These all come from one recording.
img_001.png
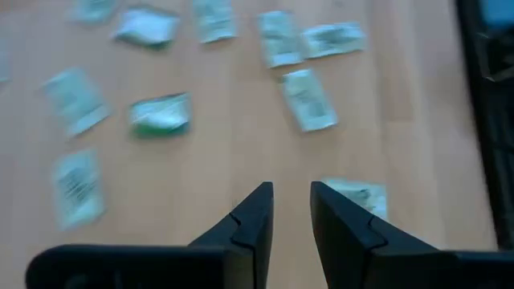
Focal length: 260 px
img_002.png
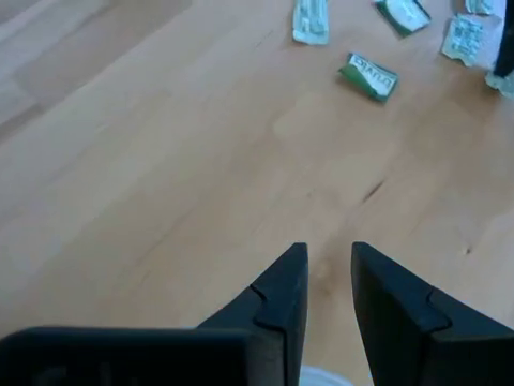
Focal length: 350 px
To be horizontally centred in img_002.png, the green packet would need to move left.
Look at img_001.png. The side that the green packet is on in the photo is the left.
